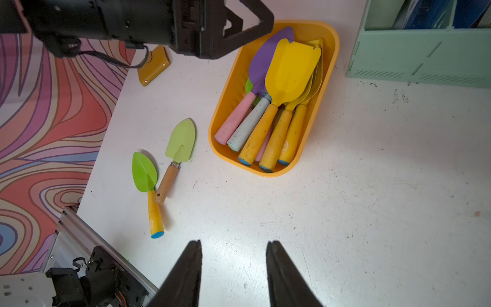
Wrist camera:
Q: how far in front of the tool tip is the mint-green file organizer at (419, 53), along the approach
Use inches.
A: 8 in
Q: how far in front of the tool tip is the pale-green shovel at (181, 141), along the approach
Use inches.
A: 13 in
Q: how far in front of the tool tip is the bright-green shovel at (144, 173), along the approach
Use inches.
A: 12 in
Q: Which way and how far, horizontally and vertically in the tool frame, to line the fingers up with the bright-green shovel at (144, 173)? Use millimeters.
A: 237 mm left, 149 mm down
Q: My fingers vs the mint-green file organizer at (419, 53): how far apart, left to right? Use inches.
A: 9 in right
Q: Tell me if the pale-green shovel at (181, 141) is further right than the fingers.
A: no
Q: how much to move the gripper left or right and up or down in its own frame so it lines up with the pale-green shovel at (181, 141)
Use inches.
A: 5 in left, 3 in down
